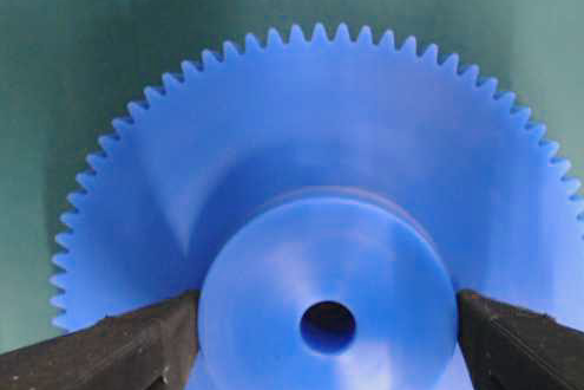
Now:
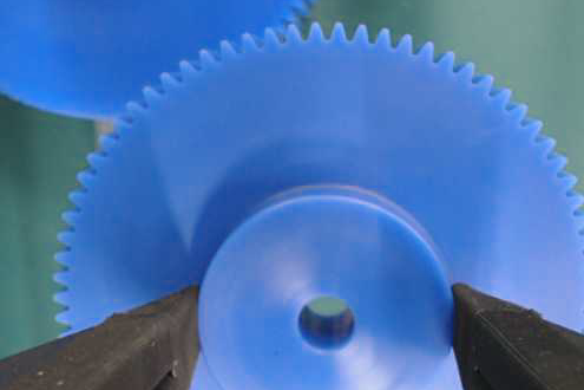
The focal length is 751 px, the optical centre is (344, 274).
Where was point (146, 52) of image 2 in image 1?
out of view
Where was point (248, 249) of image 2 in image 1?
moved
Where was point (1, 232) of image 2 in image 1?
out of view
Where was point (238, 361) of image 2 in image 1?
moved
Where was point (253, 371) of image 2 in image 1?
moved
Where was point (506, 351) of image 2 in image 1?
on the gripper
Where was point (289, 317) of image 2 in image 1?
moved
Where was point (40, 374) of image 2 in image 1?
on the gripper
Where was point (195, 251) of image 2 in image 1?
moved
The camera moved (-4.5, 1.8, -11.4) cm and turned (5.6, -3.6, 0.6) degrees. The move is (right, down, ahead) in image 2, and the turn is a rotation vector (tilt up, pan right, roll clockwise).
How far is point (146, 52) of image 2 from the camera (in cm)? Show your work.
Match in image 1: out of view, so can't triangulate
Depth ≈ 23.6 cm
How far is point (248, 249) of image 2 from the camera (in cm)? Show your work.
Match in image 1: it moved, so can't triangulate
Depth ≈ 15.2 cm
